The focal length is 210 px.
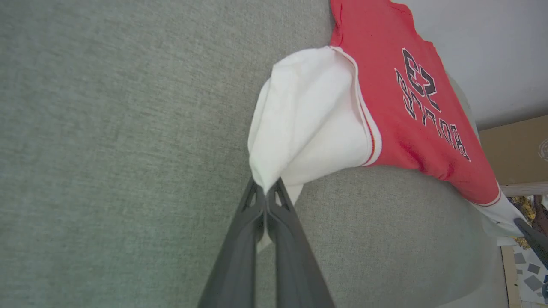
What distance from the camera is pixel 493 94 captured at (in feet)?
2.452

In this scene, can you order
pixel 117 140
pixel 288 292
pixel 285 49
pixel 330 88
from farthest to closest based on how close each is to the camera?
1. pixel 285 49
2. pixel 330 88
3. pixel 117 140
4. pixel 288 292

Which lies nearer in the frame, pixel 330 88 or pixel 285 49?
pixel 330 88

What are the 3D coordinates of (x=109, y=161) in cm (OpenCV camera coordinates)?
(-7.6, 0.6, 9.7)

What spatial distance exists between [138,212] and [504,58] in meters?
0.956

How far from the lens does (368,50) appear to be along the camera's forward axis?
20.0cm

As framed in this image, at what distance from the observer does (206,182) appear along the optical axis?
118 mm

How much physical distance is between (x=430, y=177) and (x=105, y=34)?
327 millimetres

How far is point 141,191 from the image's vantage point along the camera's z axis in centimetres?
10.2

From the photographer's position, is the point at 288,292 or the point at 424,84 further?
the point at 424,84

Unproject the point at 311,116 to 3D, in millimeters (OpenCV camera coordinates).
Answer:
(21, -17, 118)

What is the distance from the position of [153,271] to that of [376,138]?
161 millimetres

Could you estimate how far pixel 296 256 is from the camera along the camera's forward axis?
0.202 feet

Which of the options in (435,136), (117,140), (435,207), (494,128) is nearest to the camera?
(117,140)

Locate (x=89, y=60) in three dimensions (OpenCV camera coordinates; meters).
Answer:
(-0.088, -0.042, 0.098)

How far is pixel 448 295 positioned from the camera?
0.274 meters

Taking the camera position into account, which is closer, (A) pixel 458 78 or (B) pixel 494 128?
(A) pixel 458 78

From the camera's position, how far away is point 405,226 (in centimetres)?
21.7

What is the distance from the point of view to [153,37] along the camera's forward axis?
0.113 meters

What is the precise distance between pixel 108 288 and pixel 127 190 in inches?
1.70

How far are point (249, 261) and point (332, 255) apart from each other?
12.5 cm

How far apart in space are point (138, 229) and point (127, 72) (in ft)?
0.257

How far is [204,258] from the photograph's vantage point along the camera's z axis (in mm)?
113
